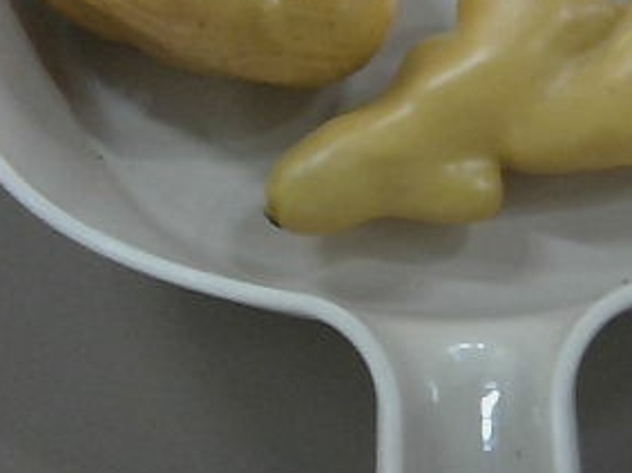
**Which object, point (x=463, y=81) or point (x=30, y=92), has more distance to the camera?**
point (x=30, y=92)

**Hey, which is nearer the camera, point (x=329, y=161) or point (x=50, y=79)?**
point (x=329, y=161)

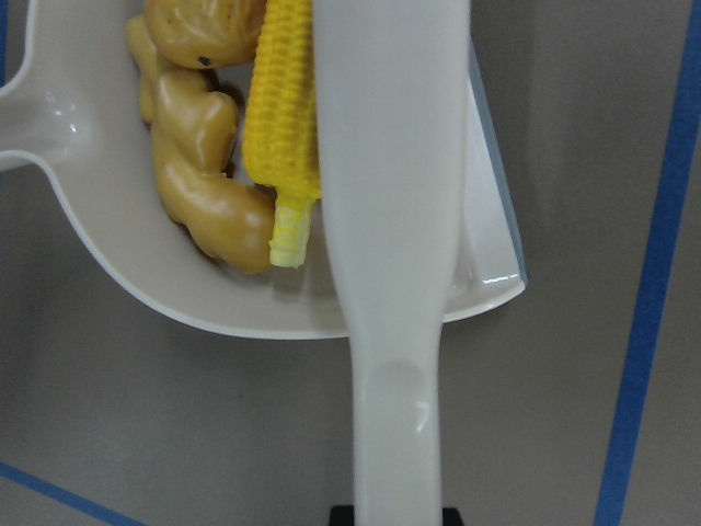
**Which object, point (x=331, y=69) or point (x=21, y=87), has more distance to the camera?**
point (x=21, y=87)

